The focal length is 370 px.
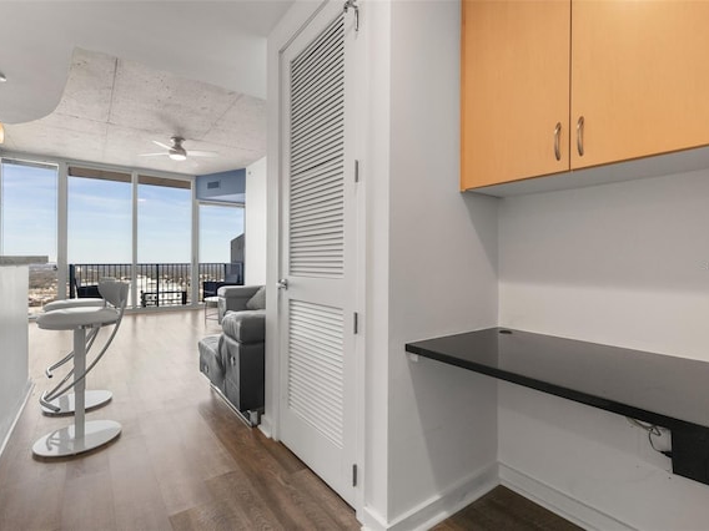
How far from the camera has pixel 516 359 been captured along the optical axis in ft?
4.33

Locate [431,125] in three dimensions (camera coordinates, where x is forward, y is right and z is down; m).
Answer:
(1.62, 0.33, -0.61)

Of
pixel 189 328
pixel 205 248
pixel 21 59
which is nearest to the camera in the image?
pixel 21 59

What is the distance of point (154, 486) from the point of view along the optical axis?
1.82m

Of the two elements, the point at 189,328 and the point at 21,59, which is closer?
the point at 21,59

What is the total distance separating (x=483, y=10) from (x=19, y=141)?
7009 mm

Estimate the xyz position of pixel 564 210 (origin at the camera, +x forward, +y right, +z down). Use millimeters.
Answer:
(1723, 960, -254)

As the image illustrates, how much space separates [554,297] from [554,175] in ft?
2.04

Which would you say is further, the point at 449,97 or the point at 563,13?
the point at 449,97

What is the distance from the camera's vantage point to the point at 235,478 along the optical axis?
1.90 metres

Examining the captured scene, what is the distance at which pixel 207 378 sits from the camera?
10.7ft

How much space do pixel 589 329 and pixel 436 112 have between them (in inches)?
45.5

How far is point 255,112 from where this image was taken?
4600 millimetres

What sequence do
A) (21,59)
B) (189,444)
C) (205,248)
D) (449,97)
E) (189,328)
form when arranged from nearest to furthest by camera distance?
(449,97), (189,444), (21,59), (189,328), (205,248)

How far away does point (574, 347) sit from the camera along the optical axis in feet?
5.05

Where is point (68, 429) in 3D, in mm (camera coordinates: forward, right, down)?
(2348, -1847, 1057)

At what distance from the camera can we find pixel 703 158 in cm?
121

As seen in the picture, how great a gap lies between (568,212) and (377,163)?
2.99 ft

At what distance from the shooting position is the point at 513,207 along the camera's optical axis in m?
1.89

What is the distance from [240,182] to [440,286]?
6.58 meters

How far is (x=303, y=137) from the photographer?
80.6 inches

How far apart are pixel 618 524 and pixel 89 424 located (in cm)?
295

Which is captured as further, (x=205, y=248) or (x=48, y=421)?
(x=205, y=248)
